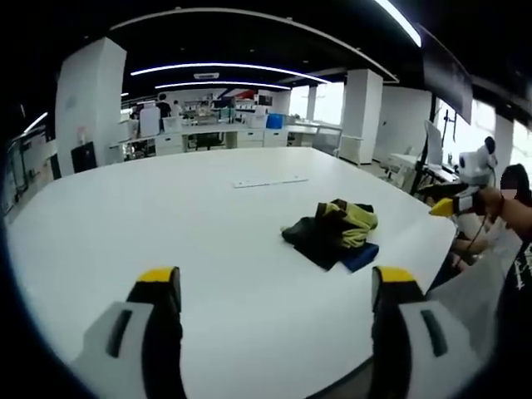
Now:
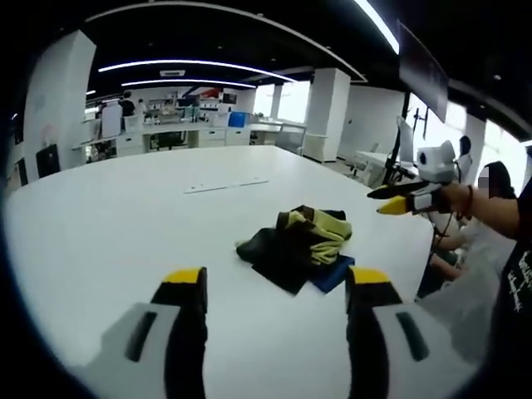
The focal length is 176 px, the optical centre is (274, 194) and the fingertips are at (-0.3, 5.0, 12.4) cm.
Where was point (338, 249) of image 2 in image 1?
[365, 236]
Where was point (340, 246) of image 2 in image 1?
[367, 233]
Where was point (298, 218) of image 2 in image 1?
[333, 208]
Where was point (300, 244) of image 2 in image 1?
[334, 230]
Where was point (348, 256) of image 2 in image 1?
[374, 243]
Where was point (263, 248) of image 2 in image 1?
[303, 233]
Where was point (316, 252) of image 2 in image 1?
[347, 236]
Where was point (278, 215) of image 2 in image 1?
[318, 205]
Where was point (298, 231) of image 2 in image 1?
[333, 219]
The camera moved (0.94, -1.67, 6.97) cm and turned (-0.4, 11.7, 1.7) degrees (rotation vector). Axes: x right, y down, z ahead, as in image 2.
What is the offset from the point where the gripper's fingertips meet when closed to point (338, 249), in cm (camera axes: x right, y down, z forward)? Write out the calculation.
Match in image 1: (365, 236)
Lens distortion: large, but it has little effect on this depth
Without the rotation = (365, 236) rotated by (0.4, -11.7, -1.7) degrees = (324, 229)
Parallax in y = 229 − 249 = -20 px
Pixels from centre = 229 − 194 = 35 px
Depth = (focal length × move down − pixels from centre × move ahead) / parallax = (176 × (-1.67) − 35 × 6.97) / (-20) = (-293.92 − 243.95) / (-20) = -537.87 / (-20) = 26.9 cm
Right of the camera ≈ 10.8 cm
Down from the camera ≈ 9.2 cm
From the fingertips = (right, down, depth) − fingertips = (10.8, 9.2, 26.9) − (-0.3, 5.0, 12.4) = (11.1, 4.2, 14.5) cm
Between the fingers? no
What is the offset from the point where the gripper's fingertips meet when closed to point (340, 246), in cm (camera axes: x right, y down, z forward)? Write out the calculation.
Match in image 1: (367, 233)
Lens distortion: large, but it has little effect on this depth
Without the rotation = (367, 233) rotated by (0.4, -11.7, -1.7) degrees = (326, 227)
Parallax in y = 227 − 246 = -19 px
Pixels from centre = 227 − 194 = 33 px
Depth = (focal length × move down − pixels from centre × move ahead) / parallax = (176 × (-1.67) − 33 × 6.97) / (-19) = (-293.92 − 230.01) / (-19) = -523.93 / (-19) = 27.6 cm
Right of the camera ≈ 11.3 cm
Down from the camera ≈ 8.8 cm
From the fingertips = (right, down, depth) − fingertips = (11.3, 8.8, 27.6) − (-0.3, 5.0, 12.4) = (11.6, 3.8, 15.2) cm
Between the fingers? no
